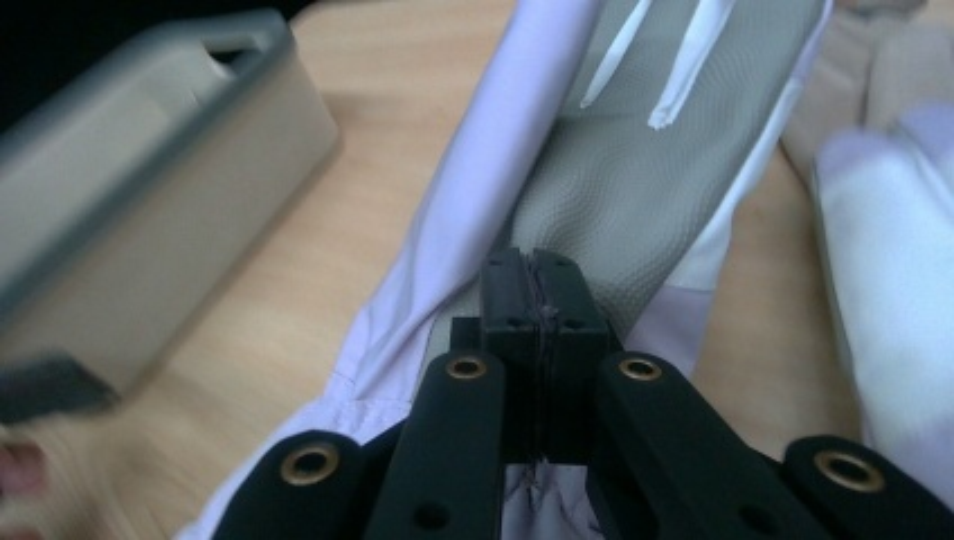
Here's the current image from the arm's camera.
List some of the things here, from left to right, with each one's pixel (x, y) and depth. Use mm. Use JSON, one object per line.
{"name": "beige plastic container", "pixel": [129, 196], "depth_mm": 242}
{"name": "white and lavender fabric", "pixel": [619, 138], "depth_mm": 157}
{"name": "white and lavender fabric", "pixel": [885, 201], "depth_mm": 151}

